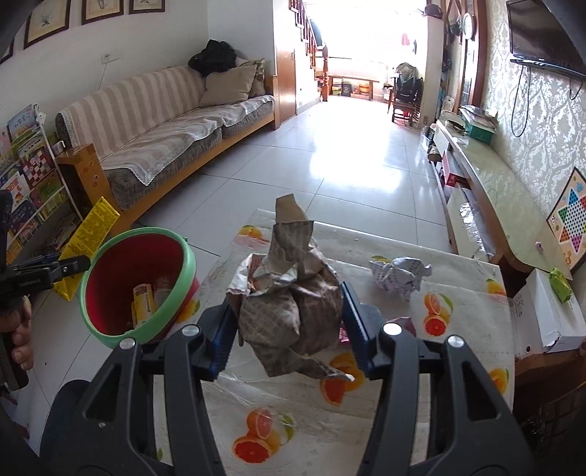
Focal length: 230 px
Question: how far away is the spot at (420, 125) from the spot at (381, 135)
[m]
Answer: Best guess: 0.935 m.

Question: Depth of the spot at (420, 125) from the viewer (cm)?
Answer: About 243.2 cm.

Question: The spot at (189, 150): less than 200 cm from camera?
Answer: Yep.

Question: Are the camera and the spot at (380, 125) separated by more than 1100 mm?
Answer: Yep.

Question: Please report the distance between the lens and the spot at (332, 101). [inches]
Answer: About 133.6 in.

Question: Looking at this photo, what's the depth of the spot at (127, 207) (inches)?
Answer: Approximately 34.1 in.

